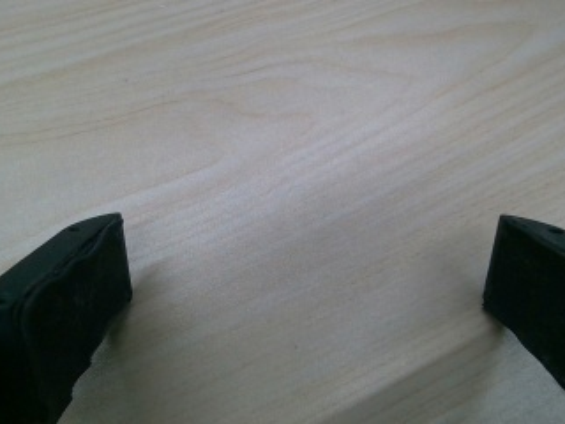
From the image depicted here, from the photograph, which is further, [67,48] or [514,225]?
[67,48]

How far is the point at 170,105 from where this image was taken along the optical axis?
12.8cm

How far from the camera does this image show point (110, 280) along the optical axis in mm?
80

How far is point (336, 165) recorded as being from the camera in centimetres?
12.0

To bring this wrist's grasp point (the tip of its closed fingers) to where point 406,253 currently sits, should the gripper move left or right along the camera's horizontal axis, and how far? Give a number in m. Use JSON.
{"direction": "right", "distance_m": 0.028}

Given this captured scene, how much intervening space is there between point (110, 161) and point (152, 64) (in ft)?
0.139

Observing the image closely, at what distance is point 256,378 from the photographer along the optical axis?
92 mm

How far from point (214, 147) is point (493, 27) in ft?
0.393

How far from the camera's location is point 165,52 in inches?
5.49

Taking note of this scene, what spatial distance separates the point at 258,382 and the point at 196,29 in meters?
0.126

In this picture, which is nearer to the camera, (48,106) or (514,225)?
(514,225)

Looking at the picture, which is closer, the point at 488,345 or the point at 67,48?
the point at 488,345

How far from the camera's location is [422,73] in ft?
0.454

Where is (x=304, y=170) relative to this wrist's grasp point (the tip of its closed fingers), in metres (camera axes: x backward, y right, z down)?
(-0.005, 0.000, -0.020)

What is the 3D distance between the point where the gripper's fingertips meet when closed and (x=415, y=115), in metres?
0.057

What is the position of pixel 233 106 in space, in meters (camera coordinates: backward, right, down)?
(-0.129, -0.016, -0.035)

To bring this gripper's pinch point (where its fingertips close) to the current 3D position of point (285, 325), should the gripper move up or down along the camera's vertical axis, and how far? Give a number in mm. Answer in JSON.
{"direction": "down", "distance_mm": 21}

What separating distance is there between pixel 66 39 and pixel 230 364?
0.433 ft

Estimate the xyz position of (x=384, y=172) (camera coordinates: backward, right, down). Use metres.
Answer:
(-0.119, 0.031, -0.012)

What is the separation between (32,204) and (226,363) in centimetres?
7.4

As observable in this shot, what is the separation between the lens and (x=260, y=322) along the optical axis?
0.098m

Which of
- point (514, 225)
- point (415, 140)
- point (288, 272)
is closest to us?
point (514, 225)

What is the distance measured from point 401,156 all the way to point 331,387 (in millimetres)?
72

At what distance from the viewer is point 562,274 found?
6.8 centimetres

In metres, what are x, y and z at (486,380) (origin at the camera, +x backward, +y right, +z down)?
(-0.093, 0.049, 0.041)

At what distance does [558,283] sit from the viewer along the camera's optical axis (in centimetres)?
6.9

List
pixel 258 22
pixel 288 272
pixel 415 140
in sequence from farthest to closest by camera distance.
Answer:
1. pixel 258 22
2. pixel 415 140
3. pixel 288 272
